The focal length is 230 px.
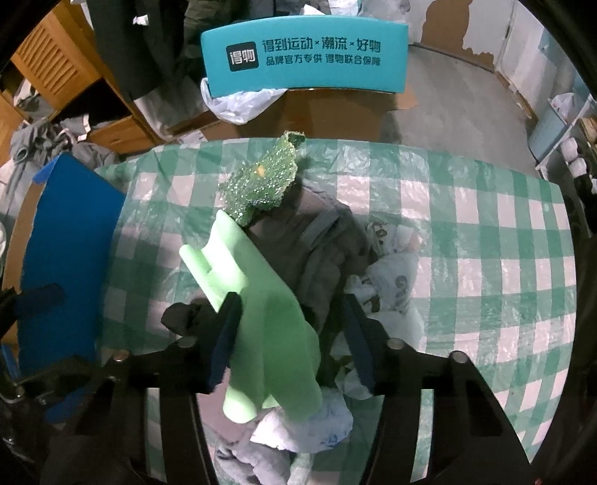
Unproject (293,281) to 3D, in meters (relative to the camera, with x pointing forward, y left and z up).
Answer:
(0.134, -0.002, -0.023)

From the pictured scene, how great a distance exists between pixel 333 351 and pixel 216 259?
0.098 metres

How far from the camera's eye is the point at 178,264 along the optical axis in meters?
0.205

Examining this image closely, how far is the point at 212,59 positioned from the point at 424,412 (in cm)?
54.6

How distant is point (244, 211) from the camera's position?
0.133 meters

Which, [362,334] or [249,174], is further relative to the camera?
[249,174]

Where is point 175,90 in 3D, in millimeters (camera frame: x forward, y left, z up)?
(543, 357, 474)

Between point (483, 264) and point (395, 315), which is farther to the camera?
point (483, 264)

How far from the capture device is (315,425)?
118 millimetres

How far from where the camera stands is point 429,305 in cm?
16.6

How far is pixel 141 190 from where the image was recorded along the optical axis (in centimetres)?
22.6

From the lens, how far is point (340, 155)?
0.651 ft

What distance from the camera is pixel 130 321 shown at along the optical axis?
0.614 feet

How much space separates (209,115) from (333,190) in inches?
23.10

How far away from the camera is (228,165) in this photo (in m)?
0.219

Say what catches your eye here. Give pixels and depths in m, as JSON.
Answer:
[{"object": "grey garment", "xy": [321, 238], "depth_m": 0.137}, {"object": "white printed cloth", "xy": [395, 276], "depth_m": 0.140}, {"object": "green checked table", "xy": [485, 242], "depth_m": 0.165}, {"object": "sparkly dark green cloth", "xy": [261, 186], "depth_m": 0.130}, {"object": "light green cloth", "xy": [261, 298], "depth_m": 0.106}]

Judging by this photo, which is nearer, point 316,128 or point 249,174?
point 249,174

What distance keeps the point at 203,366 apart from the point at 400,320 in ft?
0.417
